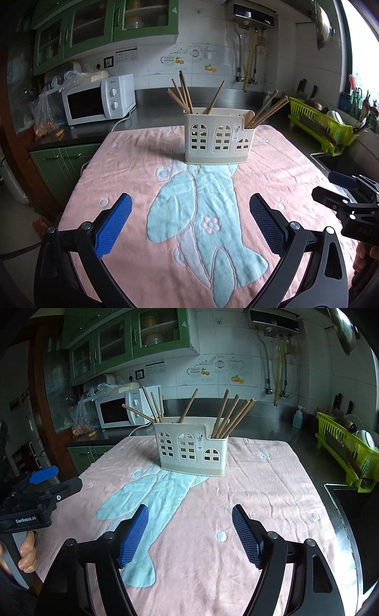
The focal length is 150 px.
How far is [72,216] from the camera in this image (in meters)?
0.227

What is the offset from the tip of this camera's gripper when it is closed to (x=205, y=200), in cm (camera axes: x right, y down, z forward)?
(3.0, 6.6, 17.2)

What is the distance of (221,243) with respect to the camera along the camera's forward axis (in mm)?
218

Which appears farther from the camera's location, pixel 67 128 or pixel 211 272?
pixel 67 128

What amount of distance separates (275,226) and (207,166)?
0.333 metres

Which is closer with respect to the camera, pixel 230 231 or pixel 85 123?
pixel 230 231

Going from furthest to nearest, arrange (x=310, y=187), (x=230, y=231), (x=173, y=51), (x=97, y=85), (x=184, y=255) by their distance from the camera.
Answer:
(x=173, y=51) → (x=97, y=85) → (x=310, y=187) → (x=230, y=231) → (x=184, y=255)

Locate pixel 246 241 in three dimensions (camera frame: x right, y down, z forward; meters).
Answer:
(0.102, 0.161, 0.217)

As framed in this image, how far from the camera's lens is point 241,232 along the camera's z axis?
0.236 meters

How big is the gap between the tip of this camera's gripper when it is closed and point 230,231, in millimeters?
171

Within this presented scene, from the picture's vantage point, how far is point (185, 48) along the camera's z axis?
881 mm

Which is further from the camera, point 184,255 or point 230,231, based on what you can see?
point 230,231

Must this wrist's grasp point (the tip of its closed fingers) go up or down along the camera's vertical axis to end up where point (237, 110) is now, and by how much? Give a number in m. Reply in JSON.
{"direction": "up", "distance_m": 0.157}

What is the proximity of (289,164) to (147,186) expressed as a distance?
439 millimetres

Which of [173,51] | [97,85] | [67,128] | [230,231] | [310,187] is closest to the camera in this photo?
[230,231]

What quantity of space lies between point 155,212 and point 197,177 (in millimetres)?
141

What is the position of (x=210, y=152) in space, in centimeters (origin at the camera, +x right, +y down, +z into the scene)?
(5.3, -0.1, 39.0)

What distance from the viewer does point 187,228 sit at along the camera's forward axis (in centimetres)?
24.6

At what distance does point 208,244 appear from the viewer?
0.713 ft

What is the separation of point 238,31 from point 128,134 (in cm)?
112.4

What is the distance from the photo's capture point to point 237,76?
1036 millimetres

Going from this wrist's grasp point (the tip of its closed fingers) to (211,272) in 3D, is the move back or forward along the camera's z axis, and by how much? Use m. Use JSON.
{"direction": "forward", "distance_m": 0.043}

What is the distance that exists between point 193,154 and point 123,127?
0.441 meters

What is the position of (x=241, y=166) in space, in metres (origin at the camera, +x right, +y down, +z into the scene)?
(0.145, 0.037, 0.404)

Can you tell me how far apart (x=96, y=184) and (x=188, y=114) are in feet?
0.979

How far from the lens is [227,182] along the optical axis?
13.80 inches

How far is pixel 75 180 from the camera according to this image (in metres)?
0.715
